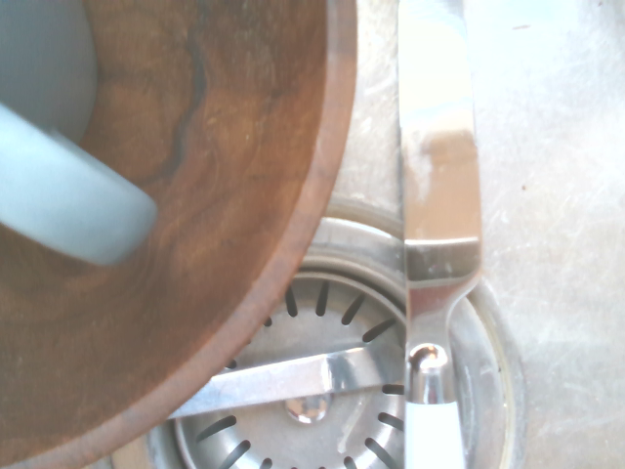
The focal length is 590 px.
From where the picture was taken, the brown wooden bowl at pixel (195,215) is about 148 mm away.
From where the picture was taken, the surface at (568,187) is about 166 mm away.
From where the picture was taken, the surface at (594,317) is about 167 mm away.
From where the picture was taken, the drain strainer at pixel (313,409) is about 187 mm away.
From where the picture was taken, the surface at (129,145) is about 153 mm away.
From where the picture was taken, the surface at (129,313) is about 143 mm away.
